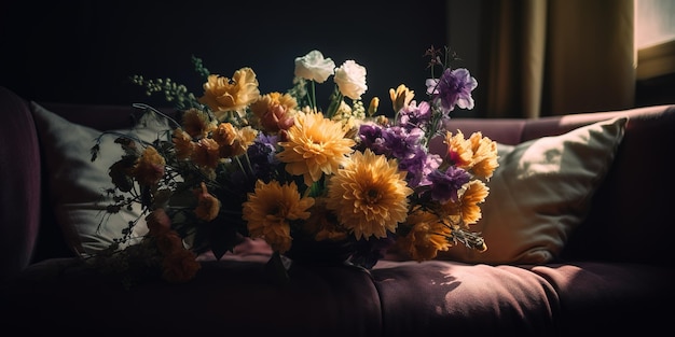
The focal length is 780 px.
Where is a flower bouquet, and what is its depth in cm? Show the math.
Pixel: (300, 170)
Opposite edges: (115, 190), (494, 154)
Size in pixels = √((494 − 115)² + (190 − 154)²) = 381 px
True size ≈ 54.1 cm
Distance from the camera = focal length × true size ÷ size in pixels = 780 × 54.1 ÷ 381 = 110.8 cm
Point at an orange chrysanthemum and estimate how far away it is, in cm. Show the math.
Pixel: (369, 195)
Opposite edges: (360, 152), (377, 237)
Size in pixels = √((377 − 360)² + (237 − 152)²) = 87 px
True size ≈ 11.7 cm
Distance from the camera = focal length × true size ÷ size in pixels = 780 × 11.7 ÷ 87 = 104.9 cm
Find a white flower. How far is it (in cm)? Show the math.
Pixel: (314, 67)
Opposite edges: (295, 65), (334, 69)
Size in pixels = √((334 − 295)² + (69 − 65)²) = 39 px
True size ≈ 5.8 cm
Distance from the camera = focal length × true size ÷ size in pixels = 780 × 5.8 ÷ 39 = 116.0 cm
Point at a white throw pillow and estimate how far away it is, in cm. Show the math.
Pixel: (542, 193)
Opposite edges: (473, 262), (618, 117)
Size in pixels = √((618 − 473)² + (262 − 117)²) = 205 px
True size ≈ 37.5 cm
Distance from the camera = focal length × true size ÷ size in pixels = 780 × 37.5 ÷ 205 = 142.7 cm
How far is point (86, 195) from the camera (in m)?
1.46
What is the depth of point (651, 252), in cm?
136.9
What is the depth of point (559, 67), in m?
1.87
